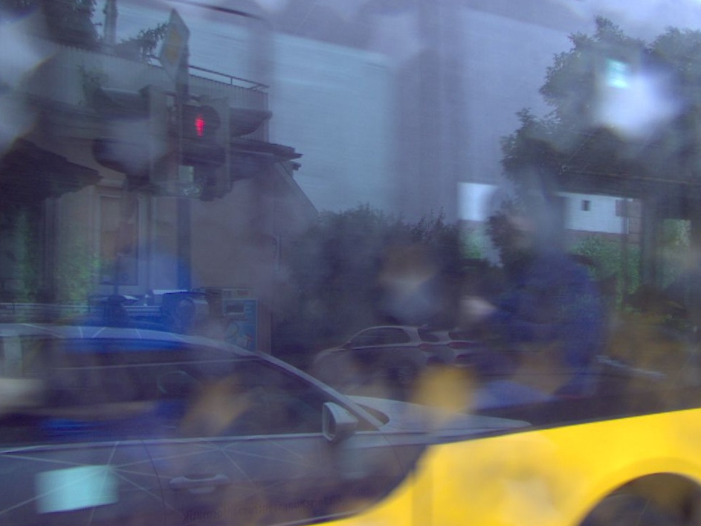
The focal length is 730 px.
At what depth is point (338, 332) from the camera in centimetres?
183

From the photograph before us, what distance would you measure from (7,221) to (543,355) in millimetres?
1697

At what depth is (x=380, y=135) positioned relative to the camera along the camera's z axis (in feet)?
6.61

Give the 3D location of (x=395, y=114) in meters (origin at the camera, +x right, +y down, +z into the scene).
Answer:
(0.12, -0.39, 2.06)

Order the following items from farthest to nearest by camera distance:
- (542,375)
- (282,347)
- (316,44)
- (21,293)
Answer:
(542,375) → (282,347) → (316,44) → (21,293)

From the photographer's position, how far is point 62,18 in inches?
57.8

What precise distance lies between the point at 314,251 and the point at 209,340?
1.22 ft

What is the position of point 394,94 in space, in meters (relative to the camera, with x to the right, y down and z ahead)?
(0.11, -0.41, 1.88)

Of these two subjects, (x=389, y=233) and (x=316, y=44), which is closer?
(x=316, y=44)

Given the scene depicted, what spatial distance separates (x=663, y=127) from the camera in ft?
18.3

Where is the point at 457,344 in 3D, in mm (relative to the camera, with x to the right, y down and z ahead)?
(297, 223, 2076)

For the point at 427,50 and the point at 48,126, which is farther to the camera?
the point at 427,50

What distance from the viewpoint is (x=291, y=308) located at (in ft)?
6.41

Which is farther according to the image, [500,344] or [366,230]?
[500,344]

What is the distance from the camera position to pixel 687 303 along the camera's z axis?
598cm

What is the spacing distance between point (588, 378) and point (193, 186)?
1471mm

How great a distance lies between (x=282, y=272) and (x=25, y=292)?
84 centimetres

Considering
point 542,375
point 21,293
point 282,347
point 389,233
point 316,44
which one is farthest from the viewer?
point 542,375

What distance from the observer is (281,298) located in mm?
1960

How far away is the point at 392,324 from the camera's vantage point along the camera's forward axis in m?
2.15

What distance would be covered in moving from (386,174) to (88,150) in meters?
0.85

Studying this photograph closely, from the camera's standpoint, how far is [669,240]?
648 centimetres

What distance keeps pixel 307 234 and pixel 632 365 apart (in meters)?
1.13
